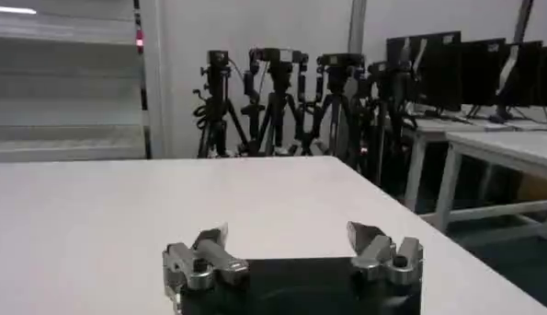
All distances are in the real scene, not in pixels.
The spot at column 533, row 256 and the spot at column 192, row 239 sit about 1.83 m from each other.
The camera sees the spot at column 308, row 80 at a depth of 1.77 m.
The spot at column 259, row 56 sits 1.22 m from the camera.
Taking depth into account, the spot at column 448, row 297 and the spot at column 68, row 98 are 1.51 m apart.
